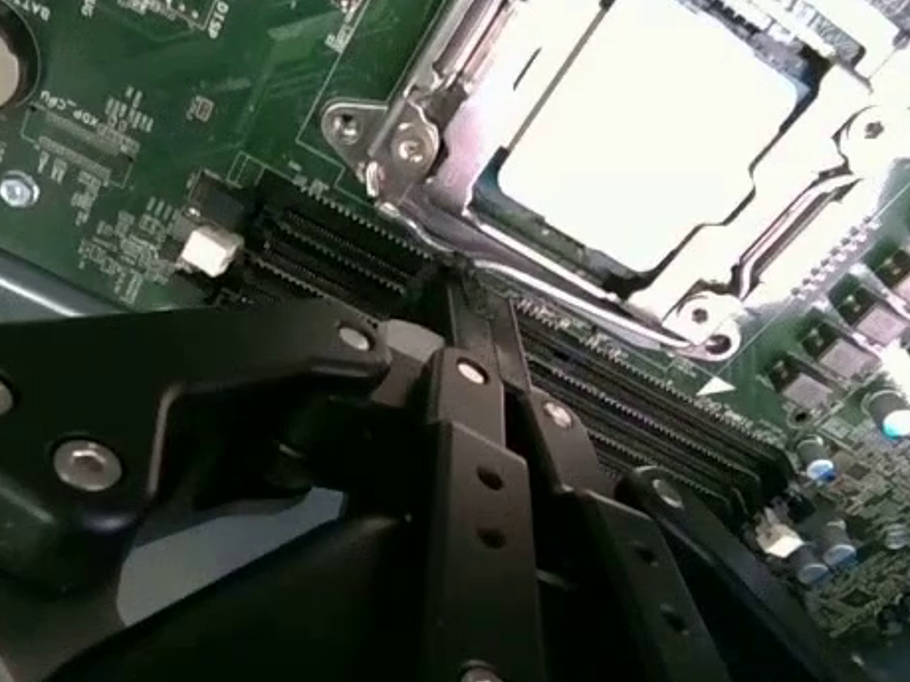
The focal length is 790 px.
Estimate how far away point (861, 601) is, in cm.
22.6
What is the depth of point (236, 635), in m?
0.070
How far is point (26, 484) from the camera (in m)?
0.069
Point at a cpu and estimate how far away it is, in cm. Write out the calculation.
Position in the image: (645, 127)
Edge pixels: (579, 241), (727, 32)
Apparent size = sqrt((727 - 579)^2 + (241 - 32)^2) = 256 px
True size ≈ 4.4 cm
Depth = focal length * true size / apparent size = 790 * 4.4 / 256 = 13.6 cm
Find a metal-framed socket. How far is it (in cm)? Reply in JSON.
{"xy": [437, 100], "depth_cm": 14.4}
